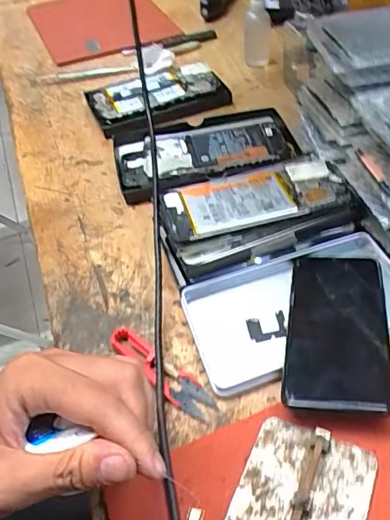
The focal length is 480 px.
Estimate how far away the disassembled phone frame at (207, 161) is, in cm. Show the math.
Edges: (117, 174), (285, 124)
True span ≈ 19.7 cm
Span in pixels = sqrt((285 - 117)^2 + (174 - 124)^2) = 175 px
Depth = focal length * true span / span in pixels = 480 * 19.7 / 175 = 54.0 cm
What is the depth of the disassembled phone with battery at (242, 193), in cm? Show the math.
Edges: (163, 221), (340, 179)
True span ≈ 16.8 cm
Span in pixels = sqrt((340 - 163)^2 + (221 - 179)^2) = 182 px
Depth = focal length * true span / span in pixels = 480 * 16.8 / 182 = 44.3 cm
